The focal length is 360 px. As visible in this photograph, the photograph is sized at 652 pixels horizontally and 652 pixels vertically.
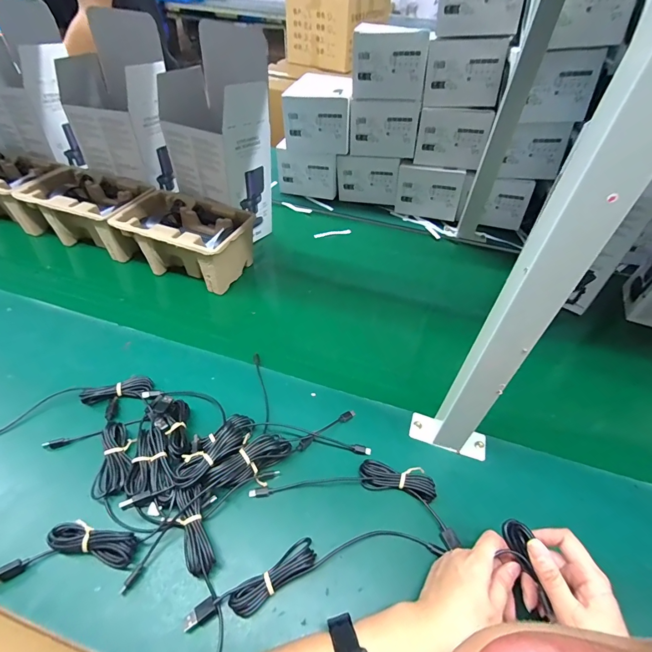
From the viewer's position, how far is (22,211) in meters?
0.728

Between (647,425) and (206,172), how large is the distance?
1.427 meters

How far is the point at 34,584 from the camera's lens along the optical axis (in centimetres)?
35.9

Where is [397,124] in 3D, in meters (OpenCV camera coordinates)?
(0.159, -0.449, 0.806)

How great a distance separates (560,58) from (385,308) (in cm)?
54.7

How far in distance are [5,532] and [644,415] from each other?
1.485 meters

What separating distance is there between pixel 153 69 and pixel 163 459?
70.2 cm

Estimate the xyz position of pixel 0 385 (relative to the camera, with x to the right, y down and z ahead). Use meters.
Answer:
(-0.463, 0.084, 0.515)

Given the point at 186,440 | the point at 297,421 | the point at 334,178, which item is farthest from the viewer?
the point at 334,178

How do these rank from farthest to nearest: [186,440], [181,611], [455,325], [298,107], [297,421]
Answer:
[298,107], [455,325], [297,421], [186,440], [181,611]

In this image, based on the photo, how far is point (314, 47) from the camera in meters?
1.807

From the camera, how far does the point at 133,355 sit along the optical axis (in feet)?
1.863

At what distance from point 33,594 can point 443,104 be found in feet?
3.287

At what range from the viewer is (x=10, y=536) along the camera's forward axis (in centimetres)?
38.0

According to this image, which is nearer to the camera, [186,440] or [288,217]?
[186,440]

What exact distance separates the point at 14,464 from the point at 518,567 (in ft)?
1.877

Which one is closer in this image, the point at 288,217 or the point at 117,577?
the point at 117,577

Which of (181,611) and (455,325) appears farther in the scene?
(455,325)

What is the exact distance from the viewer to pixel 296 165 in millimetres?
900

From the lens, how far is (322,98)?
0.788 metres

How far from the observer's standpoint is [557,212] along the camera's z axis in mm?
263

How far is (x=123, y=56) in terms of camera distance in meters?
0.701

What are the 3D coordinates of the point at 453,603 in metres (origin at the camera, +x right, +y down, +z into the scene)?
(0.113, 0.246, 0.321)
